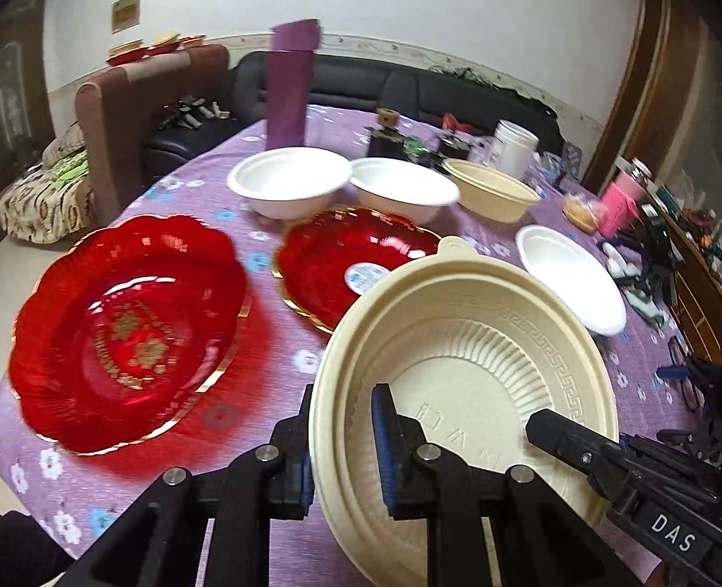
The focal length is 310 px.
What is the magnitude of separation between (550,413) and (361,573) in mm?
132

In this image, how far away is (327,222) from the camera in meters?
0.286

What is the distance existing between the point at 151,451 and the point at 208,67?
6.037ft

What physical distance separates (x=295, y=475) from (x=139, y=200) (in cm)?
37.9

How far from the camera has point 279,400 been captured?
0.185 m

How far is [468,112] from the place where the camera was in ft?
4.234

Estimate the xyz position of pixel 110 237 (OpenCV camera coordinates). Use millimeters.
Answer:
(-221, -54, 201)

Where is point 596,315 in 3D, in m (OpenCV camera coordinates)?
(0.269, 0.020, 0.273)

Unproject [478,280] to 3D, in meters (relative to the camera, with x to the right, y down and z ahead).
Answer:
(0.054, -0.007, 0.134)

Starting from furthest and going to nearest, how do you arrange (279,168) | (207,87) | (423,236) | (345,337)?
(207,87), (279,168), (423,236), (345,337)

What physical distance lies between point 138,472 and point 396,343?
0.171m

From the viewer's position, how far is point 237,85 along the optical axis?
1253mm

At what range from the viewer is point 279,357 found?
0.207 metres

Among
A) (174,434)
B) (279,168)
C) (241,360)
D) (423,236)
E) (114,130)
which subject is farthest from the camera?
(114,130)

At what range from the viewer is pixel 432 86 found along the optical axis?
1.251 metres

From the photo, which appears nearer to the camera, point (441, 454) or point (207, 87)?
point (441, 454)

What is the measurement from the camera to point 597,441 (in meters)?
0.091

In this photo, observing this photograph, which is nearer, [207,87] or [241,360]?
[241,360]

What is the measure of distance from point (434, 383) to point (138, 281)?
0.252m

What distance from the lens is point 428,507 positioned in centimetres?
6.2

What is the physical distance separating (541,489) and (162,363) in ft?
0.741

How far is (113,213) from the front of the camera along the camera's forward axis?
1.032 metres
